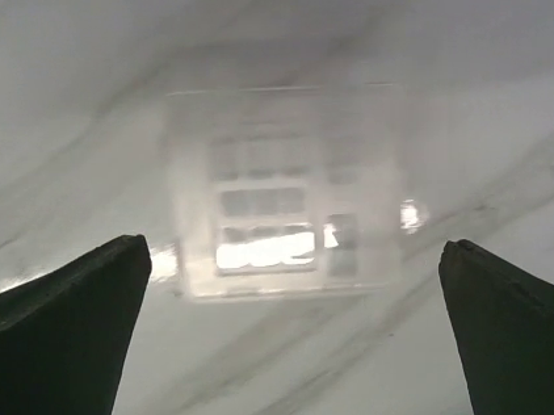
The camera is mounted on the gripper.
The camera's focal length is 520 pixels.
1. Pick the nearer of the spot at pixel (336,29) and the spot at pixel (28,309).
The spot at pixel (28,309)
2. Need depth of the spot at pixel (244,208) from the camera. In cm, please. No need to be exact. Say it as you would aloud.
Twenty-one centimetres
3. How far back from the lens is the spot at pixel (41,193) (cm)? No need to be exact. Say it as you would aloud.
Twenty-one centimetres
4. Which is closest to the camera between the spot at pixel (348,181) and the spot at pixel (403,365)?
The spot at pixel (348,181)
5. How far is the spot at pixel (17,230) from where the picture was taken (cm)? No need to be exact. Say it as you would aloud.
Twenty-two centimetres
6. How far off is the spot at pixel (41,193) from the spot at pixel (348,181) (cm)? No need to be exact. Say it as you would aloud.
Twelve centimetres
